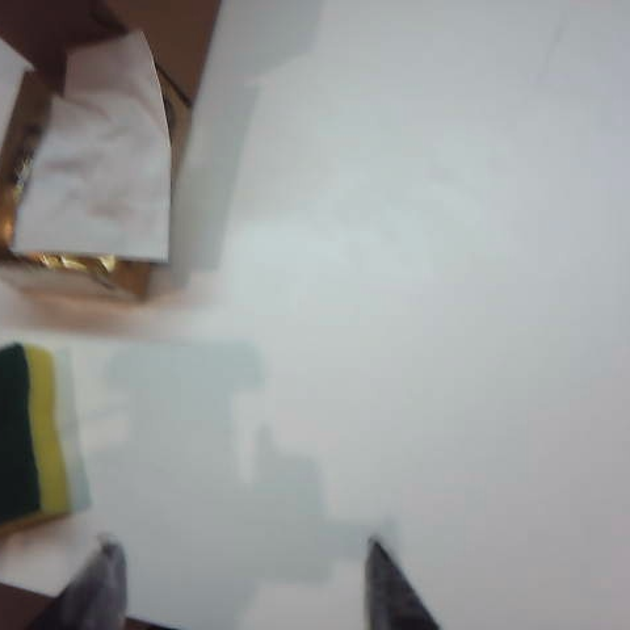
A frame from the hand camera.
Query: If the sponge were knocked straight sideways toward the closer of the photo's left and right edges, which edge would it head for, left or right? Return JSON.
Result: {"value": "left"}
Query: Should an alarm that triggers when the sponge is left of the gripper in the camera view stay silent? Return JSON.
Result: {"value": "no"}
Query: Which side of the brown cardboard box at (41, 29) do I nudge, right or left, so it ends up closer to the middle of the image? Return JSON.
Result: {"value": "left"}
